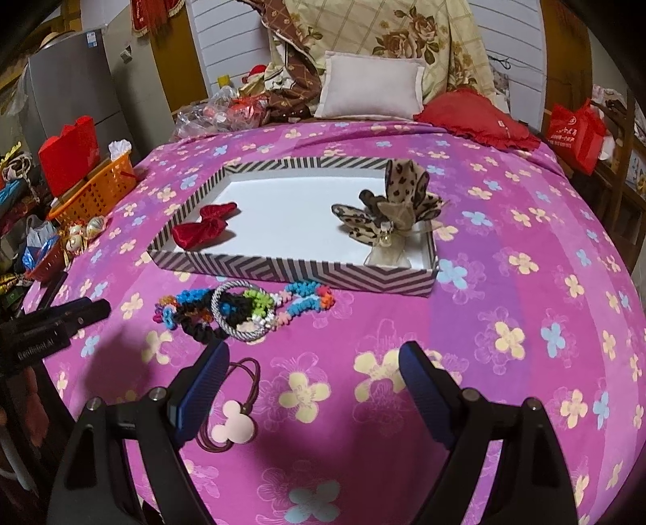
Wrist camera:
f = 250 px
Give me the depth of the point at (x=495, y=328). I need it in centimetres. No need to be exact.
around 17 centimetres

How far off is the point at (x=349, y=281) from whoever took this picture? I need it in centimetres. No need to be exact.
around 21 centimetres

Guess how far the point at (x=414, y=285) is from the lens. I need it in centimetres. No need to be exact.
around 20 centimetres

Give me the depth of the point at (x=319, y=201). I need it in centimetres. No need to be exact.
around 33 centimetres

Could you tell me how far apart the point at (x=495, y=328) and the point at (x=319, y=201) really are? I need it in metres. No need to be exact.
around 0.27 metres

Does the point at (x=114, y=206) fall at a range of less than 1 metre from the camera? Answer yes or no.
yes

